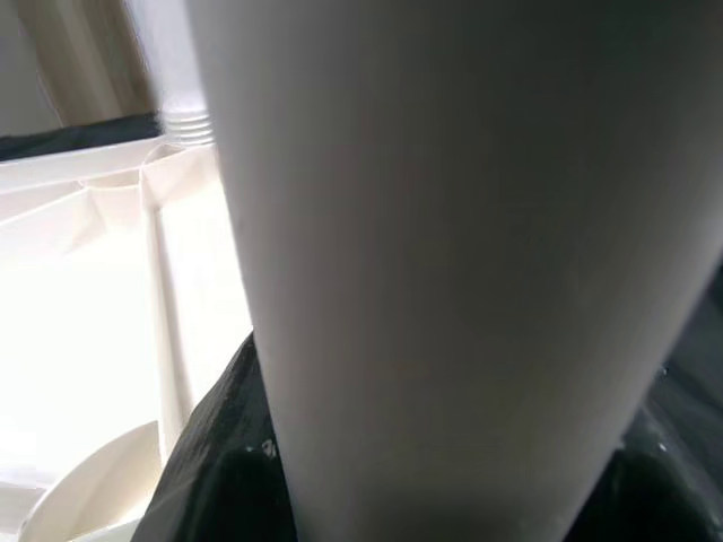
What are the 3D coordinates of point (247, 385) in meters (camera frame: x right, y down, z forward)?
(-0.016, 0.017, 0.063)

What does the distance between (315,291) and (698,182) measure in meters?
0.039

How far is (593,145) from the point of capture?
0.039 m

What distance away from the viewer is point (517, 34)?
0.034 metres

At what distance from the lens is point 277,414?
62mm

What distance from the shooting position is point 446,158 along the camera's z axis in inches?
1.57

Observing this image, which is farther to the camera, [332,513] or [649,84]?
[332,513]

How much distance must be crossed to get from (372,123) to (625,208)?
2.5 cm

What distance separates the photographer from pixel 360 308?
0.049 meters

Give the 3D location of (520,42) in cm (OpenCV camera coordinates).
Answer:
(1.2, -1.7, 3.5)

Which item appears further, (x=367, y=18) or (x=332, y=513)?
(x=332, y=513)

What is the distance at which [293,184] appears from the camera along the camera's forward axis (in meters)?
0.046

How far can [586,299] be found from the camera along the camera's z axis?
0.153 ft

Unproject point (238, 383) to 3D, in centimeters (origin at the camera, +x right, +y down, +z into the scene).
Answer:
(-1.7, 1.6, 6.3)

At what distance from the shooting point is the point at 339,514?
0.201 feet

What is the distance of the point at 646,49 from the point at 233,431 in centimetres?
6.0

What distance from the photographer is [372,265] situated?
1.83 inches

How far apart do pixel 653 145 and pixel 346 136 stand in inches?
1.06
